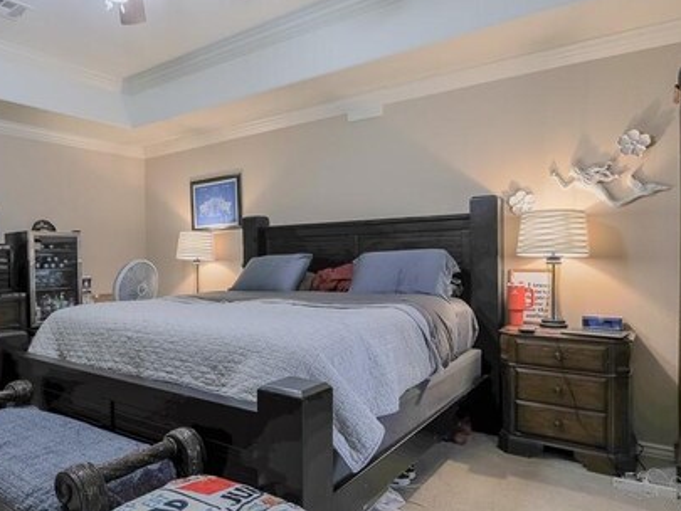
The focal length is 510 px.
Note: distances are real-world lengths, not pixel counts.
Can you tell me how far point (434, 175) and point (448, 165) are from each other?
11cm

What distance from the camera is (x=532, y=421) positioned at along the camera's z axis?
9.54ft

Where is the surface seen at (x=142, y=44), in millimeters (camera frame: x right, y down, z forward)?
(-1463, -1545, 3675)

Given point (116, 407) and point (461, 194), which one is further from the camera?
point (461, 194)

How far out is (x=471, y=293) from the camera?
3383 millimetres

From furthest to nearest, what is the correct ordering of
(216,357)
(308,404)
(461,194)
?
1. (461,194)
2. (216,357)
3. (308,404)

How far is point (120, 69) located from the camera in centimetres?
412

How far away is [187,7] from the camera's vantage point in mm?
3194

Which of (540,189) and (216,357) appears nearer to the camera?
(216,357)

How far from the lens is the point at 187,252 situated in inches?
178

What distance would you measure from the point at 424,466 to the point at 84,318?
1877 millimetres

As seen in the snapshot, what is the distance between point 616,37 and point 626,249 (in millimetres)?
1180

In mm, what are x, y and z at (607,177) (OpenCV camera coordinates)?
(1478, -430, 3142)

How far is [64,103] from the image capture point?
3.96 metres

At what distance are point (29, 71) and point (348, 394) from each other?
3686mm

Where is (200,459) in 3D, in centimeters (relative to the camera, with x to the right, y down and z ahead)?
(-46, 67, 161)

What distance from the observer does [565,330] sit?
295cm

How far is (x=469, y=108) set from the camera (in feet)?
11.8

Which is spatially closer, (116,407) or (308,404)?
(308,404)

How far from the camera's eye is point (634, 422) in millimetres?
3116

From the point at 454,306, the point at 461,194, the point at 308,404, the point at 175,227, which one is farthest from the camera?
the point at 175,227

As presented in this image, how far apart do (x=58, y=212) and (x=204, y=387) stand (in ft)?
11.5

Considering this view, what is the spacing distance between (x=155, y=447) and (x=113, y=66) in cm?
353
